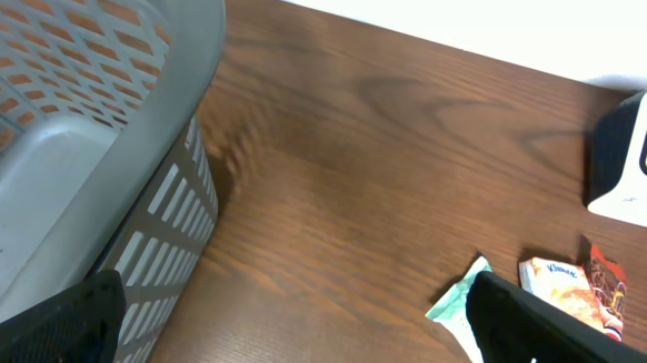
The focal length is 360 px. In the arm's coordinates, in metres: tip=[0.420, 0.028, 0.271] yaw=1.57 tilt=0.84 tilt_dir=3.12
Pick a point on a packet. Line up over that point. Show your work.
Packet: at (604, 270)
Where the gripper would land: (283, 304)
Offset right in the image ≈ 0.311 m
Offset up in the image ≈ 0.033 m
Image right, in the arm's axes = (cos(yaw), sin(yaw)) = (cos(1.57), sin(1.57)) = (0.001, 1.000)
Image up, in the arm's axes = (-sin(yaw), cos(yaw)) = (-1.000, 0.001)
Move = offset right · image right + offset up · image up = 0.311 · (0.001, 1.000) + 0.033 · (-1.000, 0.001) = (-0.033, 0.311) m
Goal = tip + move = (0.420, 0.028) + (-0.033, 0.311) = (0.387, 0.339) m
Length of the move = √((-0.033)² + 0.311²) = 0.313 m
Lined up before moving (within 0.02 m)? 0.313 ≥ 0.02, so no
